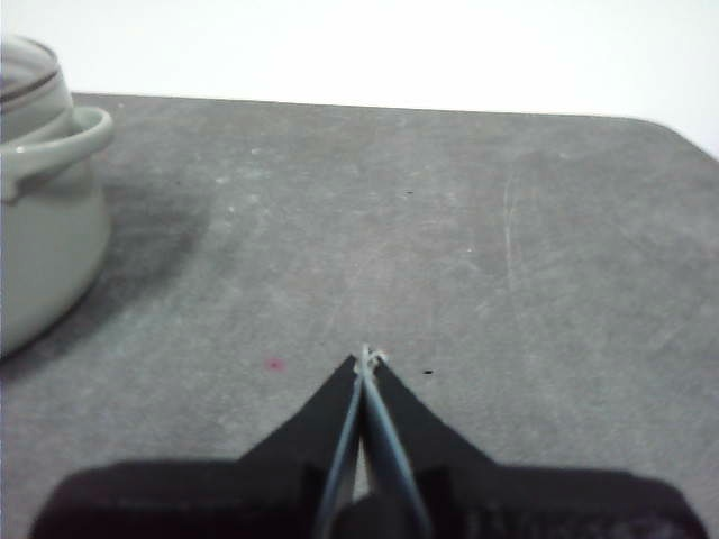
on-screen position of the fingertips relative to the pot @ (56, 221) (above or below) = below
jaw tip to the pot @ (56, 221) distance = 8.8 in
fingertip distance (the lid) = 9.9 in
